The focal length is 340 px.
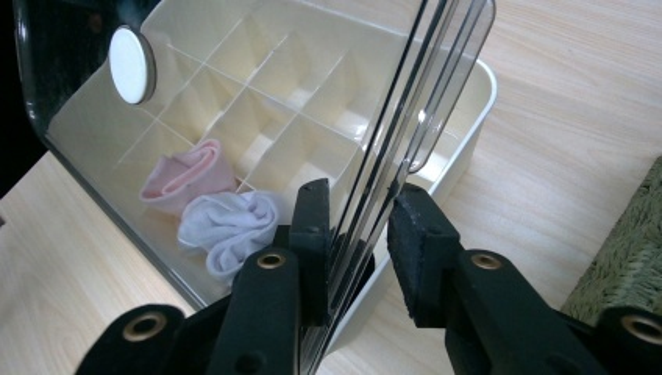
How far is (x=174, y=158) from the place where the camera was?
0.739ft

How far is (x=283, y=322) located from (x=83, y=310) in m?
0.33

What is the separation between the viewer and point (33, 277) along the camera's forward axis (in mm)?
326

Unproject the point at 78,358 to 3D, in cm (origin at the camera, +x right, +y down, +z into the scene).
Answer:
(-20.7, 14.1, 27.7)

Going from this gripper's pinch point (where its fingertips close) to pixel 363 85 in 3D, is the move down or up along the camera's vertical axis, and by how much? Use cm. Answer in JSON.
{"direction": "up", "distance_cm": 9.0}

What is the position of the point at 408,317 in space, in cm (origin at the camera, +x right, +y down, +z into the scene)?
(5.1, 8.5, 22.0)

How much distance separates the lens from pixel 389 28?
0.22 m

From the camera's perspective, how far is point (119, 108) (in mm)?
289

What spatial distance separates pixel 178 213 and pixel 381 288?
0.14 m

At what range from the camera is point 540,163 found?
234 millimetres

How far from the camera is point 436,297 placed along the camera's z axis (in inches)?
3.10

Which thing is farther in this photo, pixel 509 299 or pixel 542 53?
pixel 542 53

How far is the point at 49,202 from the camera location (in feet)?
1.18

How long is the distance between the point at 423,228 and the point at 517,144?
204mm

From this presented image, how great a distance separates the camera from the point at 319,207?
9.0 cm

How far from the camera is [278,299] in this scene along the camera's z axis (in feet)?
0.20

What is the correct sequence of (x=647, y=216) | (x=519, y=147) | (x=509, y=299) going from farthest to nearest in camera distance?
(x=519, y=147)
(x=647, y=216)
(x=509, y=299)

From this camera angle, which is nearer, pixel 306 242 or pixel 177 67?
pixel 306 242

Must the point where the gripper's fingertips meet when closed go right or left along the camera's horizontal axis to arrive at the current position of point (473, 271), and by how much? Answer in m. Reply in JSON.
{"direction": "right", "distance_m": 0.020}

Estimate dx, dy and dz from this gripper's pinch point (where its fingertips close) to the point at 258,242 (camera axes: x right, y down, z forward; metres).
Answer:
(-0.050, 0.025, 0.082)

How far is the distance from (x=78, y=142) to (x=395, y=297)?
0.28m

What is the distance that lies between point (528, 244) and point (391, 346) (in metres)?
0.11

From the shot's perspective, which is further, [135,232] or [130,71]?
[130,71]

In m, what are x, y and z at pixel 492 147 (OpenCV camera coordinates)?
(0.119, -0.029, 0.247)

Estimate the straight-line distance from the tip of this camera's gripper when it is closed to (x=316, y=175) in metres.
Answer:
0.17

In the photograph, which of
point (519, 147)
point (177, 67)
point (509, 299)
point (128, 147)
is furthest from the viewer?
point (177, 67)

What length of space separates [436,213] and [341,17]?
7.82 inches
